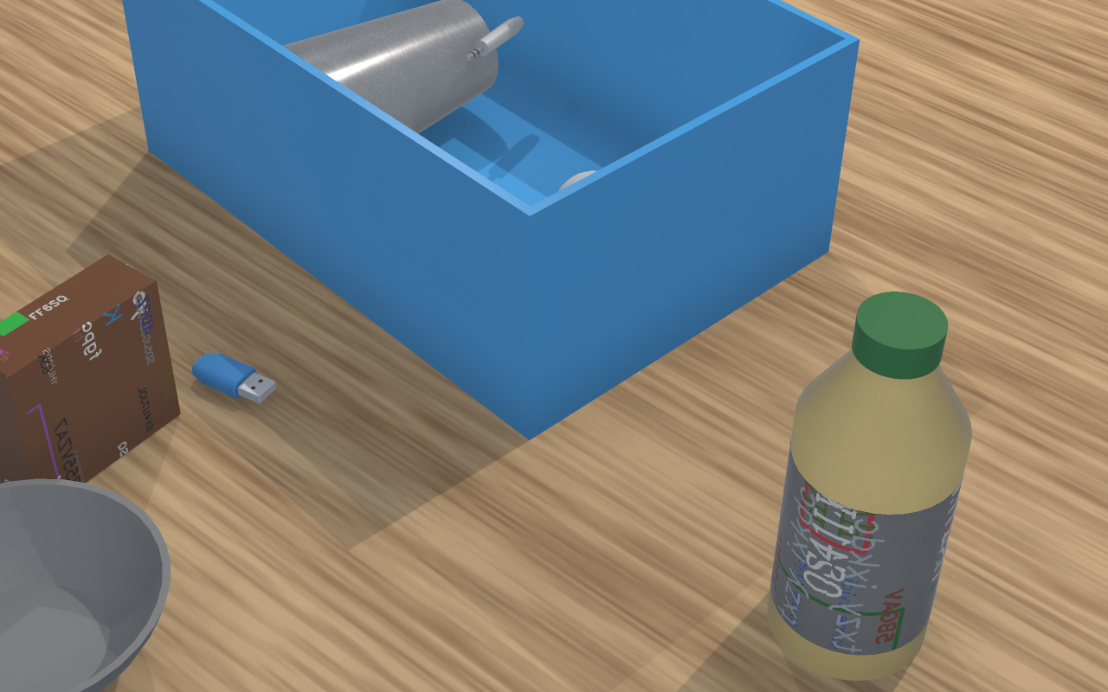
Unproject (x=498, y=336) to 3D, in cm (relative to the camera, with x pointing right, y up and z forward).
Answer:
(-2.3, 0.4, 71.0)

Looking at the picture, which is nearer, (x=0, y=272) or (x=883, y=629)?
(x=883, y=629)

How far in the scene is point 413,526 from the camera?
0.69m

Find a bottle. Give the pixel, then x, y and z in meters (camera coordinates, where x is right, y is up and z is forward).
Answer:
[869, 496], at (0.107, -0.051, 0.570)

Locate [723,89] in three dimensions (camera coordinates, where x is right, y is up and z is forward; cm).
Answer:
(8.3, 12.6, 83.2)

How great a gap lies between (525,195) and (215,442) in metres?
0.22

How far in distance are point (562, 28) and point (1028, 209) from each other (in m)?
0.26

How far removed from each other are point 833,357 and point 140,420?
31.0 centimetres

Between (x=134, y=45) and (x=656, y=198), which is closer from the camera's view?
(x=656, y=198)

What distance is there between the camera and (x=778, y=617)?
0.64 meters

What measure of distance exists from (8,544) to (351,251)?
206mm

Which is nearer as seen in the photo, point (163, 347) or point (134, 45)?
point (163, 347)

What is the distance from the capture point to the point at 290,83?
0.75 meters

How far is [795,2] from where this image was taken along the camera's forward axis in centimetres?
102.3

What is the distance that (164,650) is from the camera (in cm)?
64.0

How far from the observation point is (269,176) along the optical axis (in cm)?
80.2

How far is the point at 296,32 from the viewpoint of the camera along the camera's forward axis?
920mm

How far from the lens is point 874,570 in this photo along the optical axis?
0.59 m

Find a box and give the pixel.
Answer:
(84, 374)
